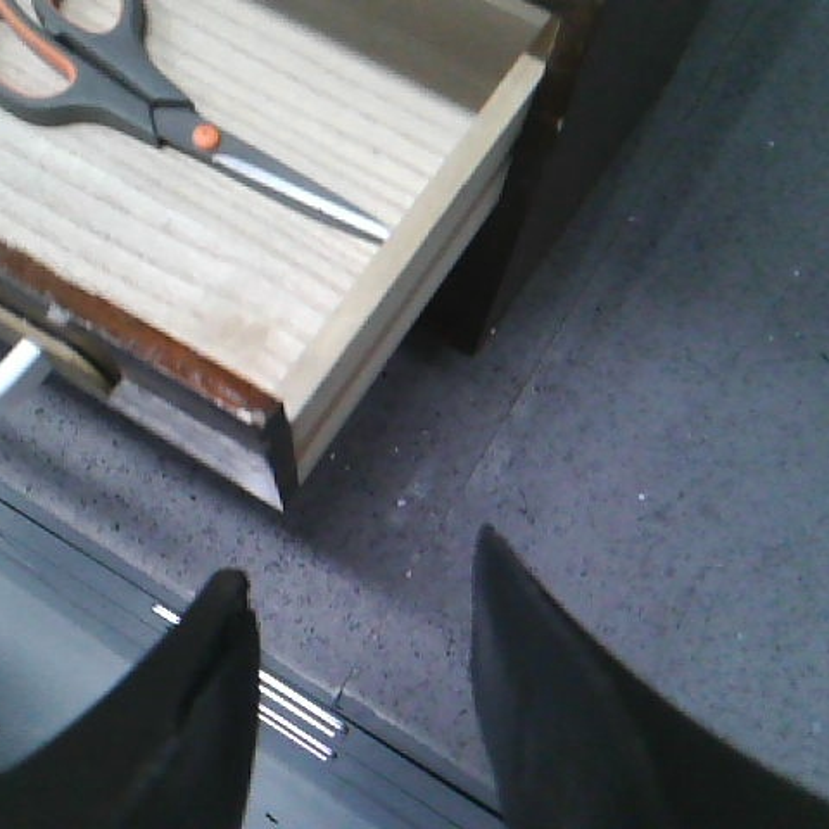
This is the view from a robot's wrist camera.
Lining up the fingers on the scissors at <120, 90> means moving them 9.2cm left and 6.5cm up.
From where the picture was taken, the drawer at <230, 320> is about 28.6cm away.
Along the gripper's pointing direction, the scissors at <120, 90> lies ahead of the fingertips by 23.8cm.
The side of the gripper that the drawer at <230, 320> is on is the left.
